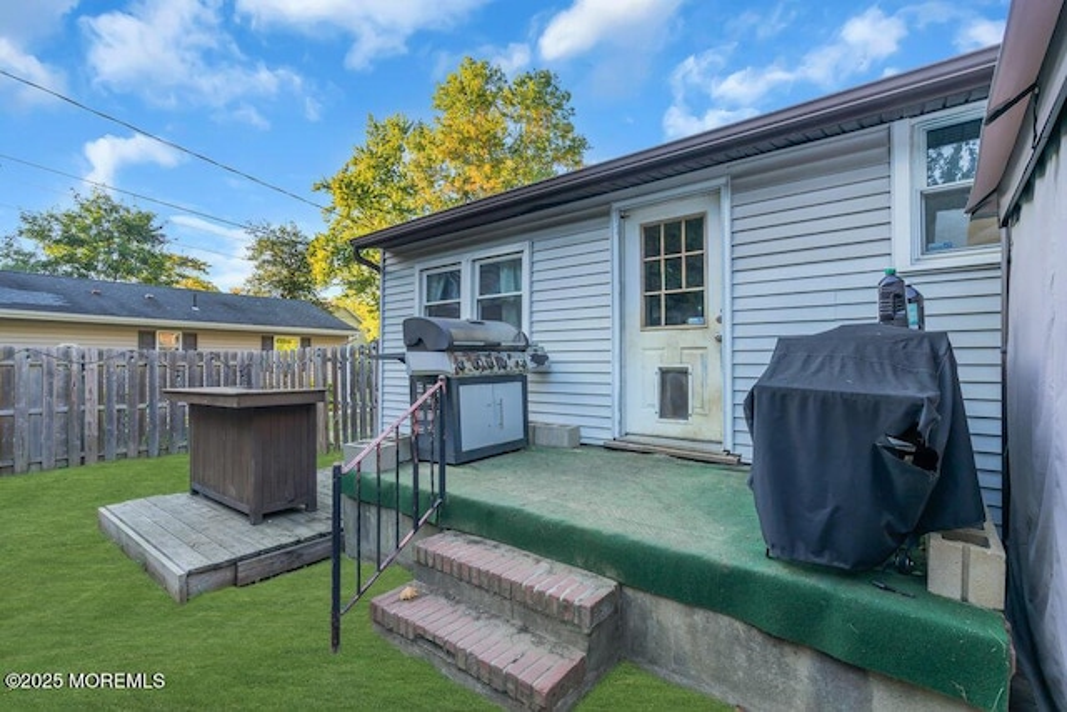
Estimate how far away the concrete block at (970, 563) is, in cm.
160.4
